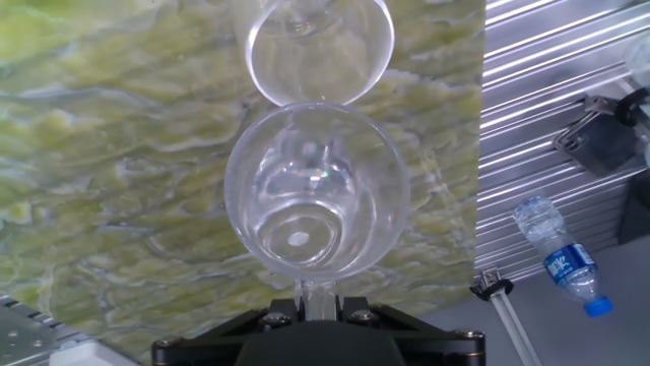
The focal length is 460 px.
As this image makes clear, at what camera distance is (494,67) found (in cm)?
47.3

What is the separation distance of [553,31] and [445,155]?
0.176 m

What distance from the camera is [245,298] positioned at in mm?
715

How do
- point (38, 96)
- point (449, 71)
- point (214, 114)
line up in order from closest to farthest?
point (38, 96) < point (214, 114) < point (449, 71)

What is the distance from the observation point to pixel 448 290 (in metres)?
0.892

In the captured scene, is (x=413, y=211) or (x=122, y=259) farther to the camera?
(x=413, y=211)

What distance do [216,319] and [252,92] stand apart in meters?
0.460

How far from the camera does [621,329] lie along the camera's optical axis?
0.848 m

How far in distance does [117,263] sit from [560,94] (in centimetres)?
56.4

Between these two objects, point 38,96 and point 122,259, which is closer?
point 38,96

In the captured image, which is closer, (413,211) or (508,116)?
(508,116)

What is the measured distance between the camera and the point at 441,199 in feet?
2.088

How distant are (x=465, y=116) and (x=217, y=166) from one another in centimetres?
27.8

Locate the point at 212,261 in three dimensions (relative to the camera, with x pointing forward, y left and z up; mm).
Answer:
(614, 154, -111)

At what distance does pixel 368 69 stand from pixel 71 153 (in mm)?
302

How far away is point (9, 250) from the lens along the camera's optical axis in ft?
1.646

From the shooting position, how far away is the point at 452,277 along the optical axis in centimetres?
84.7

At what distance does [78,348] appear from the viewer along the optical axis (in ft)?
2.278

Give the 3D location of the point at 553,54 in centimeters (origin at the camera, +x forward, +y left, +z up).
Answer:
(47.9, -23.3, 12.9)

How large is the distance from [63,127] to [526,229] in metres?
0.614

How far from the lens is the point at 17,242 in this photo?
495 millimetres

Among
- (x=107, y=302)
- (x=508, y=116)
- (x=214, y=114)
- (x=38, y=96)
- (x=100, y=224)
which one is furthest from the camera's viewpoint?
(x=107, y=302)

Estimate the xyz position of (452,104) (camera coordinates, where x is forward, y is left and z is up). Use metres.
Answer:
(0.496, -0.134, 0.081)
